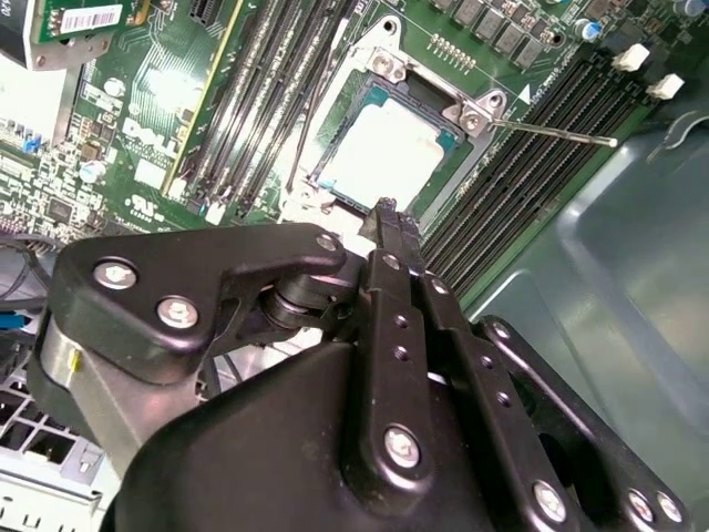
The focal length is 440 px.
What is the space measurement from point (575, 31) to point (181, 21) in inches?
6.36

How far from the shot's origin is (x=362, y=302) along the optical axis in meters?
0.102

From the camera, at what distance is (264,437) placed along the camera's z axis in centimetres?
6.1

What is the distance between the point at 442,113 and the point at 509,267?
0.092m

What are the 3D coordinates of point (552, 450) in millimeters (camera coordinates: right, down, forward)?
(45, 42, 99)

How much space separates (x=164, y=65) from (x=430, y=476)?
19.7cm

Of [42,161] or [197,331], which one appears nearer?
[197,331]

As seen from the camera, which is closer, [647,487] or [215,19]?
[647,487]

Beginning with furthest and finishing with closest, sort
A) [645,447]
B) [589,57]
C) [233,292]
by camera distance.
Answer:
[589,57]
[645,447]
[233,292]

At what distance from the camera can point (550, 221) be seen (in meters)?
0.224

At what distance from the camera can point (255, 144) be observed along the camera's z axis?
0.672 feet

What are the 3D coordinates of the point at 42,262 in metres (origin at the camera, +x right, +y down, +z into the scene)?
(-0.180, -0.001, 0.253)

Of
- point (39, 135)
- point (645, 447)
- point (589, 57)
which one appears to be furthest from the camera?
point (39, 135)

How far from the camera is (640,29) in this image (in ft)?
0.577

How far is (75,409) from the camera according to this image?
0.076 meters

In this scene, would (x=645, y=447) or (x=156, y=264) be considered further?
(x=645, y=447)

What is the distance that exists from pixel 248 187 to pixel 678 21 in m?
0.196

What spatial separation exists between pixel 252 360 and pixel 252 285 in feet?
0.727

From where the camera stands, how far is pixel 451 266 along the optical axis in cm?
23.8

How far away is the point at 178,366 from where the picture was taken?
0.068 m

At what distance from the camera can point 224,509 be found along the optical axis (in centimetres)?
5.0

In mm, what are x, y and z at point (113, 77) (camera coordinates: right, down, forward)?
(-106, -83, 193)
